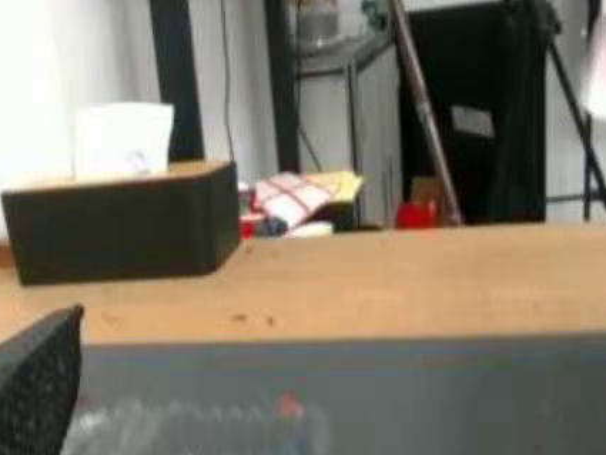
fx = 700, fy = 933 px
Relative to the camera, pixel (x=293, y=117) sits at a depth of 1.443 metres.
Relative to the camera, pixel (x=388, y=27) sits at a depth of 2.499 metres.
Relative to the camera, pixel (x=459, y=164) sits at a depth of 2.644 metres.
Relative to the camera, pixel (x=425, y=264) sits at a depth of 0.651 metres.
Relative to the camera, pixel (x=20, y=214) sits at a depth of 0.721 metres.
